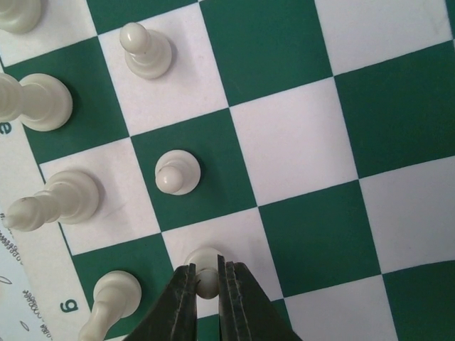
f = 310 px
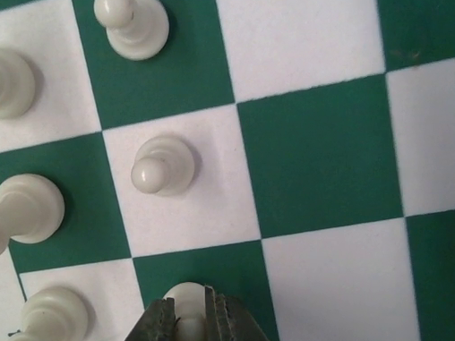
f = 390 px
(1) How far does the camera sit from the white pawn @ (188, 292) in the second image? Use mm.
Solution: About 104 millimetres from the camera.
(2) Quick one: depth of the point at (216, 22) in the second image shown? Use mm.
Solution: I'd say 98 millimetres.
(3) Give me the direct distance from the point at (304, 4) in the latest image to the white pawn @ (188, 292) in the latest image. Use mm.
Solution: That's roughly 80 millimetres.
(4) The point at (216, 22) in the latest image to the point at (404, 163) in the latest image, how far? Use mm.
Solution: ~59 millimetres
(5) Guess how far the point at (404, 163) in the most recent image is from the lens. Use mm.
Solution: It's roughly 101 millimetres from the lens.
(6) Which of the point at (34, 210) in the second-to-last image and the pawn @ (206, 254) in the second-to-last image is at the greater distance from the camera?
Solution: The pawn @ (206, 254) in the second-to-last image is further away.
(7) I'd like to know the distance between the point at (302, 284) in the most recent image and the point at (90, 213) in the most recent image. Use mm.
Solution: Roughly 62 millimetres.
